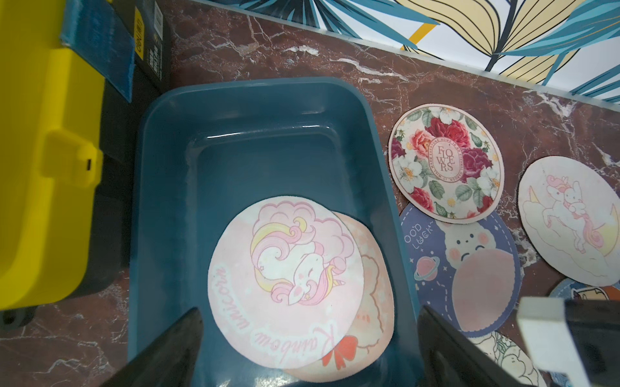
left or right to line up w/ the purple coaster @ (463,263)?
Aligning the TCP with the purple coaster @ (463,263) requires a shift to the right.
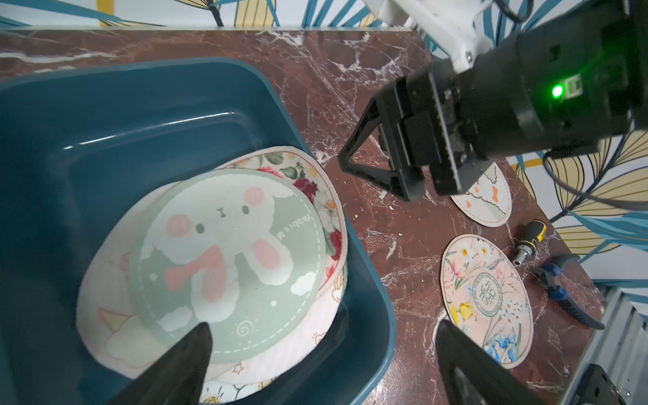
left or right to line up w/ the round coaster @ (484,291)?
Aligning the TCP with the round coaster @ (484,291) requires a shift to the right.
